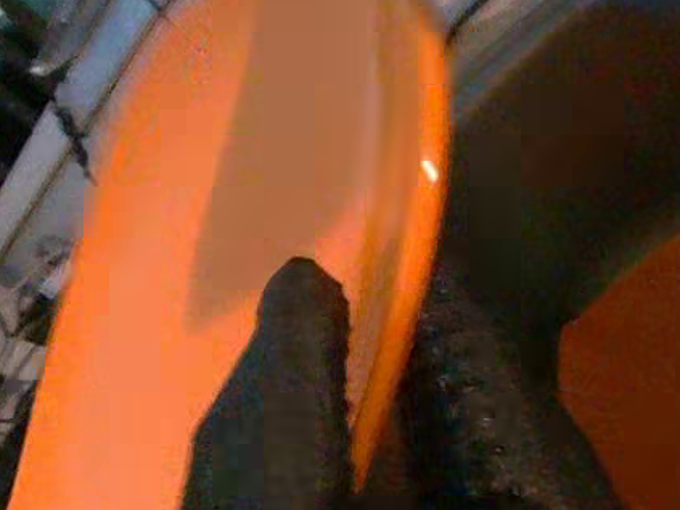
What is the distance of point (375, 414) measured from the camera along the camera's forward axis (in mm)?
79

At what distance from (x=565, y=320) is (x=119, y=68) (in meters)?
0.431

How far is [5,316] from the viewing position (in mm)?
833

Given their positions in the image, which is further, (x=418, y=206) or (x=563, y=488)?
(x=418, y=206)

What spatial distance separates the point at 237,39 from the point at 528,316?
29.5 cm

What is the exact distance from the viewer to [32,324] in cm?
72.3

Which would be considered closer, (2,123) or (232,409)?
(232,409)

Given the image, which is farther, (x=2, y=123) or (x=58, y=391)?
(x=2, y=123)

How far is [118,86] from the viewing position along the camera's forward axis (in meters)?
0.589

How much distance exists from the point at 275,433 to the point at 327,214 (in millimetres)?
81

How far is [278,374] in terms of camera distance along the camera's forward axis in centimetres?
6.7

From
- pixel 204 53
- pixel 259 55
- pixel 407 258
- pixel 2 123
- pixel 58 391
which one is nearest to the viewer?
pixel 407 258

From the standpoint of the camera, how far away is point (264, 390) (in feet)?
0.216

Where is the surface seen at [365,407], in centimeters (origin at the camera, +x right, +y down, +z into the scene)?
(0.3, 1.9, 7.9)

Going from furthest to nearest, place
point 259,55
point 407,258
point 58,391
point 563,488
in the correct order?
point 58,391, point 259,55, point 407,258, point 563,488

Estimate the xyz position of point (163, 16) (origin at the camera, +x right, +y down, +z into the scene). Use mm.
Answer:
(-145, -194, 522)

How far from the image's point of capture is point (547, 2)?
0.405m

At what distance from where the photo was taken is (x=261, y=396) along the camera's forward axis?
2.58 inches

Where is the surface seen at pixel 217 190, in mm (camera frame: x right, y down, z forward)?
(-36, -19, 188)

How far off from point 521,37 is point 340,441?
0.393m

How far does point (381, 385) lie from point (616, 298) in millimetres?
374

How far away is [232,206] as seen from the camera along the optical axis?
0.592 feet
